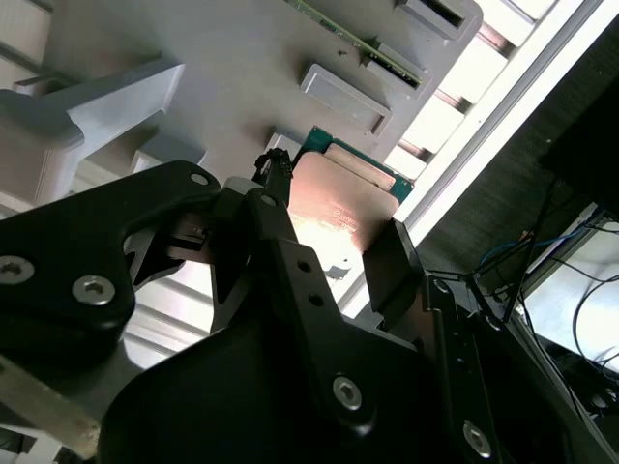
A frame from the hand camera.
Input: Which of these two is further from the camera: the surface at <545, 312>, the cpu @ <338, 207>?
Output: The surface at <545, 312>
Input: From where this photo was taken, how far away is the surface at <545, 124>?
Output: Approximately 107.5 cm
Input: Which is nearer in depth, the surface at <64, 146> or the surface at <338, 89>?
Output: The surface at <64, 146>
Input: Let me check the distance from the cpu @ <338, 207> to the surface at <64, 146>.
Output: Approximately 9.5 cm
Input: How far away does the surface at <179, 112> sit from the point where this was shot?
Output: Approximately 24.7 cm
